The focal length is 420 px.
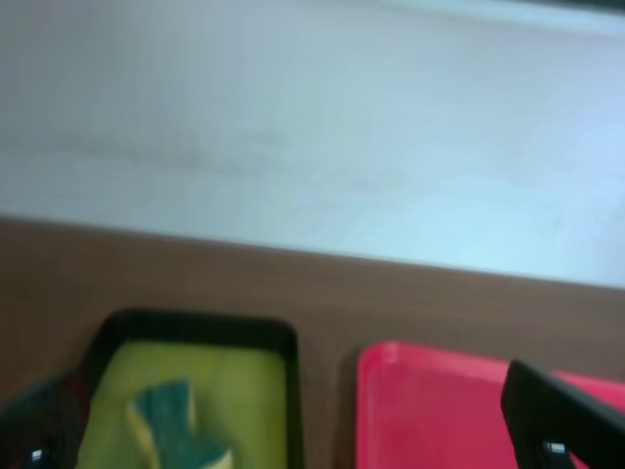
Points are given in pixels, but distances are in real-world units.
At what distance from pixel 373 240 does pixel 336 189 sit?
104mm

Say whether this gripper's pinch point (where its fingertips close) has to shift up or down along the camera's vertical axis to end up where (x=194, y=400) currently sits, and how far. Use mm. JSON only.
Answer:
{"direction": "down", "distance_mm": 113}

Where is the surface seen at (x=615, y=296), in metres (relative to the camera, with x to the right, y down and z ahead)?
(0.478, 0.098, 0.678)

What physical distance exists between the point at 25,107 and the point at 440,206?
621 millimetres

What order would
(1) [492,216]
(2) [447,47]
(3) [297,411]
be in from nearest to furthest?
(3) [297,411] → (2) [447,47] → (1) [492,216]

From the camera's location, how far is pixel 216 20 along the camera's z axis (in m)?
0.541

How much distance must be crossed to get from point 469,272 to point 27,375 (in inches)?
23.58

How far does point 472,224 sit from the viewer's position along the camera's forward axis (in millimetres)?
672

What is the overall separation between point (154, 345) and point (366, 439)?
225 mm

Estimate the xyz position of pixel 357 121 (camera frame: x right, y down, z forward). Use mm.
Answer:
(63, -159, 601)

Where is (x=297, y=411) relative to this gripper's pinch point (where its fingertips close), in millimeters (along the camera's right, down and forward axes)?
(-9, 115, 261)

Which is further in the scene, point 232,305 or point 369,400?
point 232,305

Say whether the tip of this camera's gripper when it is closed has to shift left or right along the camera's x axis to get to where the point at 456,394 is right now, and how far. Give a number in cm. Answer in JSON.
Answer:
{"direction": "right", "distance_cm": 14.9}

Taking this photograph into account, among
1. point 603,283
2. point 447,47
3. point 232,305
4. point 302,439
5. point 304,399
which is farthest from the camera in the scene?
point 603,283

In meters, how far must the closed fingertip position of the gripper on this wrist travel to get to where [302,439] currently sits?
0.266

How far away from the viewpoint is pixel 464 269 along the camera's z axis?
2.277 feet

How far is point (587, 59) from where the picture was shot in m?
0.576

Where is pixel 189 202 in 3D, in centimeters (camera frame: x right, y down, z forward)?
(-18.9, -4.9, 64.3)

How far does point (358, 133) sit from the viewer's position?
1.996 ft

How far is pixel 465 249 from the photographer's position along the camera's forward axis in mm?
691

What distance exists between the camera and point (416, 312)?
558 mm

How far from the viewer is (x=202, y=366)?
0.409 m

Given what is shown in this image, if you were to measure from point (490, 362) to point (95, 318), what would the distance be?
0.434 metres

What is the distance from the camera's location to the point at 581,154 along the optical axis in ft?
2.068

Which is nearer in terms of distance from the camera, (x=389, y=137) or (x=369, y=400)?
(x=369, y=400)

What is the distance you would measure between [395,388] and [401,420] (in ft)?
0.126

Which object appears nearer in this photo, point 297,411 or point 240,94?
point 297,411
